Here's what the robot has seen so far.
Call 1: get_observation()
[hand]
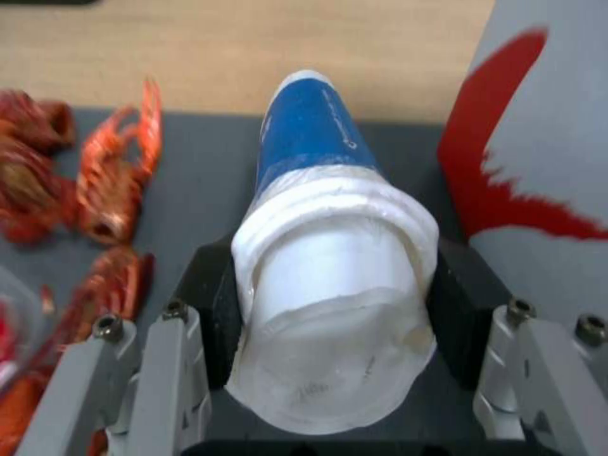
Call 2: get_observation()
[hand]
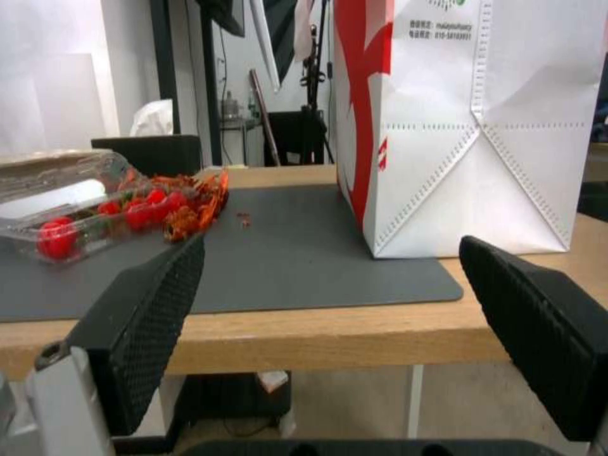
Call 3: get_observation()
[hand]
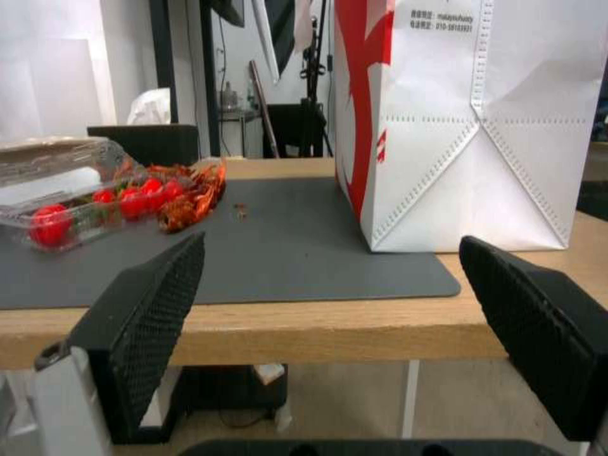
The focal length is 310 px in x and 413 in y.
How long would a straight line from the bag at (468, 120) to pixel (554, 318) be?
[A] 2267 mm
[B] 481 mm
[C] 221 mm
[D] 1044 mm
C

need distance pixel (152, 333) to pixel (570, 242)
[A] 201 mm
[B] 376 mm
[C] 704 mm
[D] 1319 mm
B

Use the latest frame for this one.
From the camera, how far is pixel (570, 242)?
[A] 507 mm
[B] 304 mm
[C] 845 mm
B

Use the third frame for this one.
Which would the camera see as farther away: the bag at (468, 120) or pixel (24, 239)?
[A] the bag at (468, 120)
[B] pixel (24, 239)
B

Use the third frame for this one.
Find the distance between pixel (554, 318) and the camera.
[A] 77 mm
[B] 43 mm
A

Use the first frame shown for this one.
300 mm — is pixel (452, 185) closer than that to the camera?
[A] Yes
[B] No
A

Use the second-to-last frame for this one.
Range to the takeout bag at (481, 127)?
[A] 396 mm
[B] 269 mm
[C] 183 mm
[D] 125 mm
B

